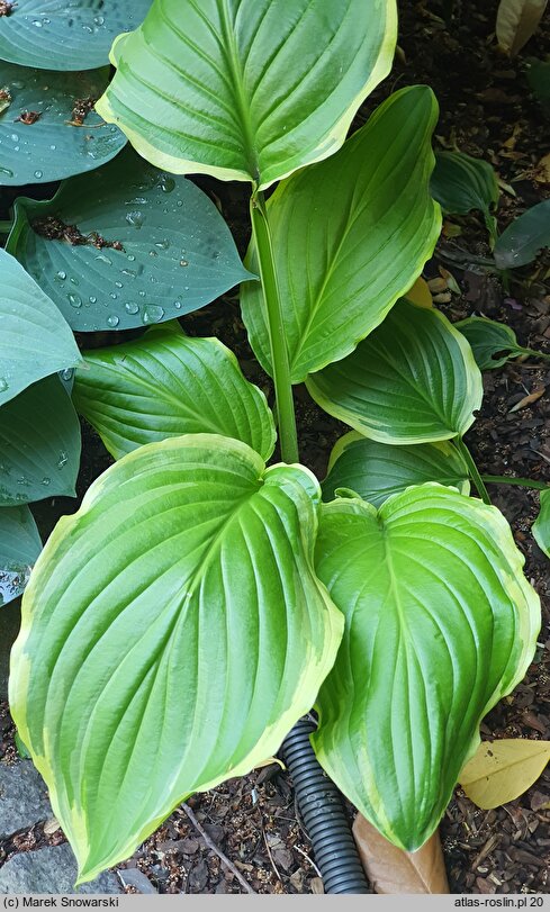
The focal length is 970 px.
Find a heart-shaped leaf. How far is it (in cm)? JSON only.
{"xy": [169, 637], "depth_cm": 48.2}
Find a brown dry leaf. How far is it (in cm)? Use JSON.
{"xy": [399, 863], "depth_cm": 60.5}
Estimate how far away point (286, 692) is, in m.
0.473
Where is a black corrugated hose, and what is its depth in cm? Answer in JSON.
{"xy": [323, 815], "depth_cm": 61.3}
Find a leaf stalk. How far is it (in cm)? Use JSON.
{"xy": [275, 330], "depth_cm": 58.9}
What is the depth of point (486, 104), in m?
0.762
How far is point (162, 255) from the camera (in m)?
0.585
